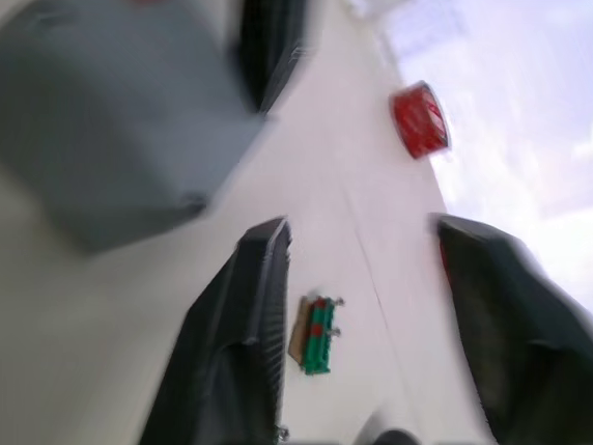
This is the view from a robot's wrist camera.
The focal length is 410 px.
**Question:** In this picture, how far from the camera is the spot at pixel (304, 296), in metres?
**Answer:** The camera is 0.272 m from the spot at pixel (304, 296).

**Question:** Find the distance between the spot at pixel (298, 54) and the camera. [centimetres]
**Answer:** About 14.2 cm.

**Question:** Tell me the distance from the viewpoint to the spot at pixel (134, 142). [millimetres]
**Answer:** Estimated at 110 mm.

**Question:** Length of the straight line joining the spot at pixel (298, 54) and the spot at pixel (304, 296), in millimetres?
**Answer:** The distance is about 169 mm.

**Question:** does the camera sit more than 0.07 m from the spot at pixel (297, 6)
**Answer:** Yep.

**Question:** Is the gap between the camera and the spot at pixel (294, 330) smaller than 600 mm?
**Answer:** Yep.

